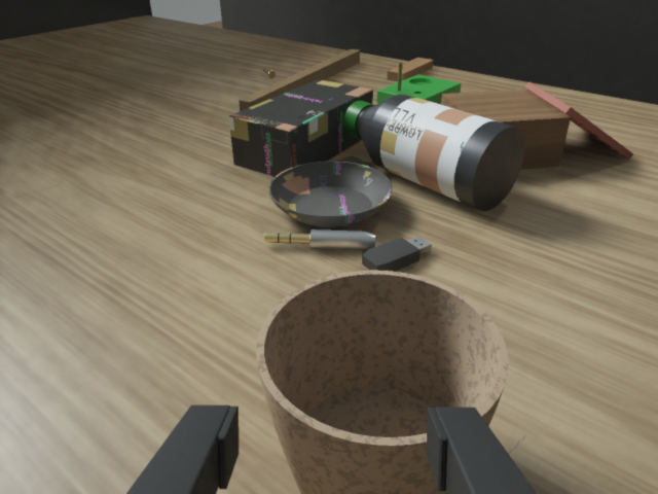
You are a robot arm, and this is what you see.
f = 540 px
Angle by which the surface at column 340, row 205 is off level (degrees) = 0
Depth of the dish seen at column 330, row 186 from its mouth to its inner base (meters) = 0.015
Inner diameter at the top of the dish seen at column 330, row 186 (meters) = 0.084
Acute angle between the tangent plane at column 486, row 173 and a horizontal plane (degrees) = 90
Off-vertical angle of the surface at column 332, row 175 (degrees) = 44
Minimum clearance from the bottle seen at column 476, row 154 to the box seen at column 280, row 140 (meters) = 0.006
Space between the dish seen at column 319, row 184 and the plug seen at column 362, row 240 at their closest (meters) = 0.007
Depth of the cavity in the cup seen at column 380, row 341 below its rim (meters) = 0.054
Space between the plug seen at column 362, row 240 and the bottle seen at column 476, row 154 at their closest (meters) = 0.070
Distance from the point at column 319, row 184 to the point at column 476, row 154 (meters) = 0.121
